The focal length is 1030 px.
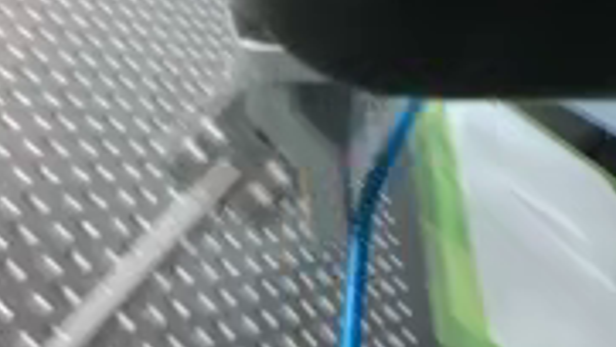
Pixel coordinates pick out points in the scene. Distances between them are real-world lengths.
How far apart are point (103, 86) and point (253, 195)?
0.241 m

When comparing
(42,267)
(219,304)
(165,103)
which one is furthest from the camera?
(165,103)

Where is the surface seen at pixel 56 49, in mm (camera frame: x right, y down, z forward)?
(-110, -55, 481)

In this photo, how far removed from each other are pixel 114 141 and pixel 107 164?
0.75 inches

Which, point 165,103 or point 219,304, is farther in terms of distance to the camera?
point 165,103

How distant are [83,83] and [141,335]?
14.7 centimetres

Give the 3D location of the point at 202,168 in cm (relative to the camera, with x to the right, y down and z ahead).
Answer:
(-2.5, -0.1, 25.3)

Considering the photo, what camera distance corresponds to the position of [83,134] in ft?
1.455

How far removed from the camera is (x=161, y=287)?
397 mm

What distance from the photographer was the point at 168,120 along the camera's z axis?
497 millimetres

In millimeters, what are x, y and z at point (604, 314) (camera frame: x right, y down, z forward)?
(207, 100, 709)

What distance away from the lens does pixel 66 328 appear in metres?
0.350

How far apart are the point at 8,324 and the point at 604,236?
0.633 m

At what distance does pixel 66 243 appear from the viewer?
15.04 inches

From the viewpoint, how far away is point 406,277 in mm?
530

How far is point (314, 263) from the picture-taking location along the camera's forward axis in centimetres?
48.1

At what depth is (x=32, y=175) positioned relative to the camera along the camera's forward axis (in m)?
0.400

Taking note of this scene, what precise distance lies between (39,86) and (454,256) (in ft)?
0.826

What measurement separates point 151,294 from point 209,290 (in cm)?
3.0

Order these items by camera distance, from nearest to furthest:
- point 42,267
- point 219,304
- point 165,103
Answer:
point 42,267
point 219,304
point 165,103

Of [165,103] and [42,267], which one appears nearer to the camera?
[42,267]

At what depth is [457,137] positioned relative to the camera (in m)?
0.766
